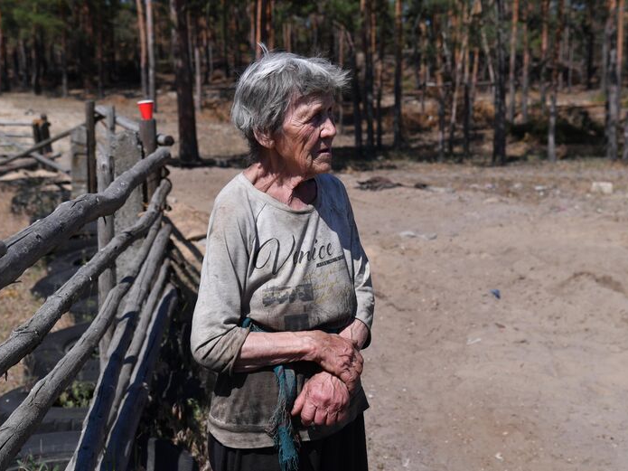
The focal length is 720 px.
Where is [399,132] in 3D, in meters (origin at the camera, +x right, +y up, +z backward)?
(3.17, 3.81, -26.58)

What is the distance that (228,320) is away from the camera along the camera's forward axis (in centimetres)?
200

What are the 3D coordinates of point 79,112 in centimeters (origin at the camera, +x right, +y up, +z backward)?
(-918, 482, -2810)

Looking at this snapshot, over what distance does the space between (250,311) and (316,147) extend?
1.69 feet

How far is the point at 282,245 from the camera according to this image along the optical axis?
6.78 ft

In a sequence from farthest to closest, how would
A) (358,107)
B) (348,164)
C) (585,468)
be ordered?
(358,107) > (348,164) > (585,468)

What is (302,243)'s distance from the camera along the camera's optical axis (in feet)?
6.91

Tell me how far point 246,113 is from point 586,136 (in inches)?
1197

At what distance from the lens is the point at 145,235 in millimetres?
4896

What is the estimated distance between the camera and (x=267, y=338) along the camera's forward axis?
79.8 inches

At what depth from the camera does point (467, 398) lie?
16.2ft

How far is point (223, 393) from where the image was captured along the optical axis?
2.11 metres

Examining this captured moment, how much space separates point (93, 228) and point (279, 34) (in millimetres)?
28497

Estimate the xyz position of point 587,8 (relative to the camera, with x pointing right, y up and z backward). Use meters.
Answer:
(14.88, 12.33, -39.21)

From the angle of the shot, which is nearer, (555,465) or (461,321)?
(555,465)

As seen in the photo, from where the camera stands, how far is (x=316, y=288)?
2.12 meters

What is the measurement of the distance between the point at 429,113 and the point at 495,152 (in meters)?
12.9

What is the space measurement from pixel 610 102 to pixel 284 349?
22946mm

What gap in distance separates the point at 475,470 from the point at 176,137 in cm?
2217

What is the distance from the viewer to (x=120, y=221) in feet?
15.9

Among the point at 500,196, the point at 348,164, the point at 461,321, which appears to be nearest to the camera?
the point at 461,321

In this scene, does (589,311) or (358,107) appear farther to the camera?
(358,107)

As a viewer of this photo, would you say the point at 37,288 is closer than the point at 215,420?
No
